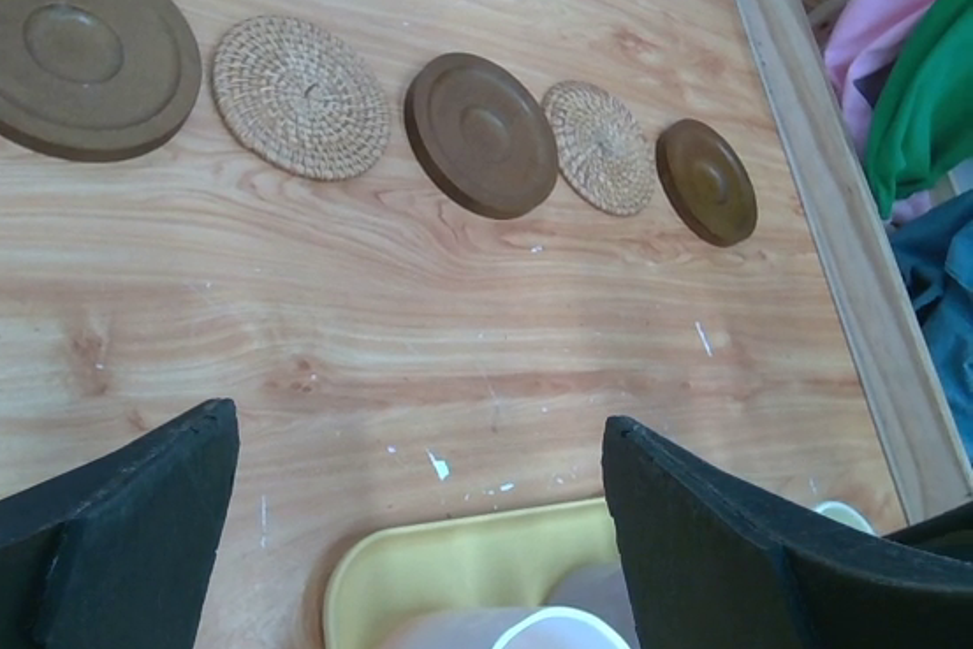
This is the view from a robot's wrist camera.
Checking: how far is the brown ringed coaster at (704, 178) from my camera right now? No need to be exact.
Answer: 55 cm
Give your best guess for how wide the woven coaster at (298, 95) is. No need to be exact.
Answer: 10 cm
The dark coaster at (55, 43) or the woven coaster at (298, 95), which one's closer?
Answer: the dark coaster
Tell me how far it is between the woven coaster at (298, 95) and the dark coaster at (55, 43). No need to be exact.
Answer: 11 cm
